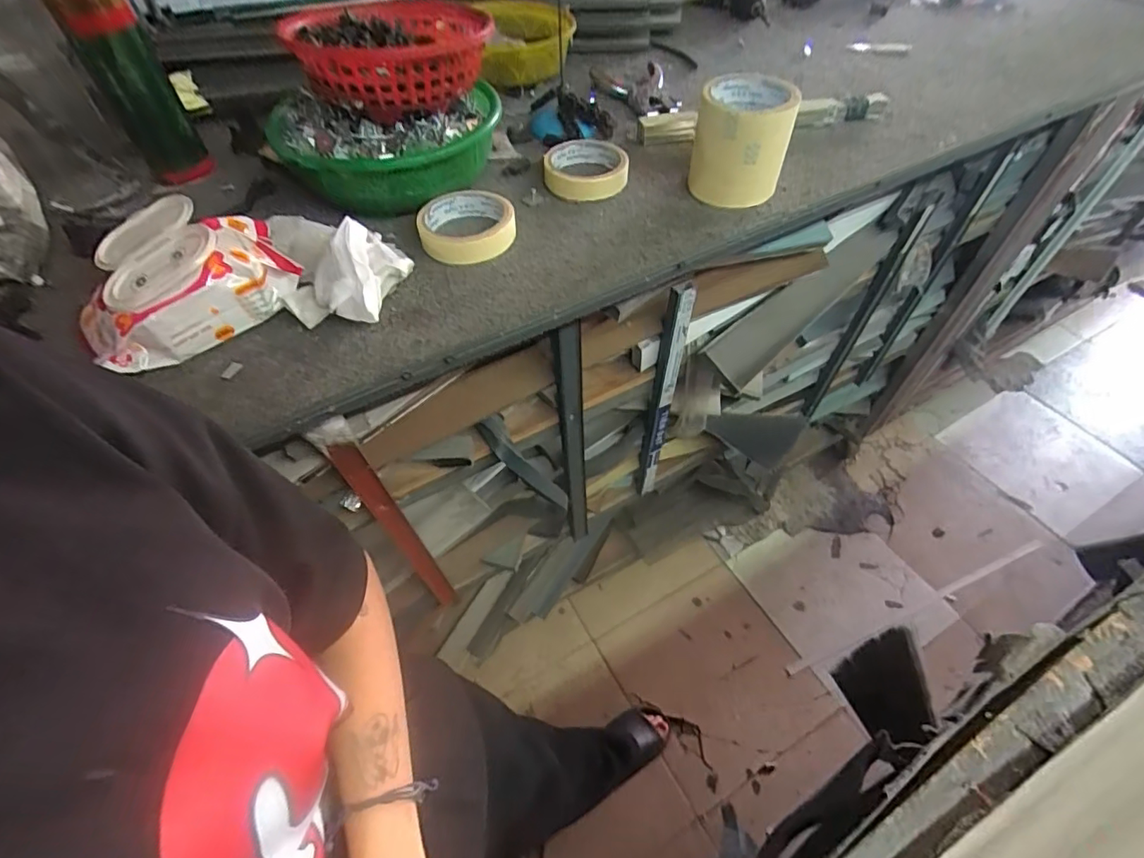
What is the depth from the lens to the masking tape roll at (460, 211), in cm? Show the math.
Edge pixels: (416, 226), (516, 226)
Physical span parallel to the image plane ≈ 9.8 cm
Apparent span = 516 − 416 = 100 px
Focal length ≈ 540 px
Depth = focal length × physical span / apparent span = 540 × 9.8 / 100 = 52.9 cm
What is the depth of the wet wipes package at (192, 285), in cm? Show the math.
Edge pixels: (96, 363), (298, 263)
Physical span parallel to the image plane ≈ 18.1 cm
Apparent span = √((298 − 96)² + (363 − 263)²) = 225 px
Depth = focal length × physical span / apparent span = 540 × 18.1 / 225 = 43.4 cm
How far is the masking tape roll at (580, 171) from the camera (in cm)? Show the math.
Edge pixels: (543, 170), (629, 170)
Physical span parallel to the image plane ≈ 9.5 cm
Apparent span = 629 − 543 = 86 px
Depth = focal length × physical span / apparent span = 540 × 9.5 / 86 = 59.7 cm
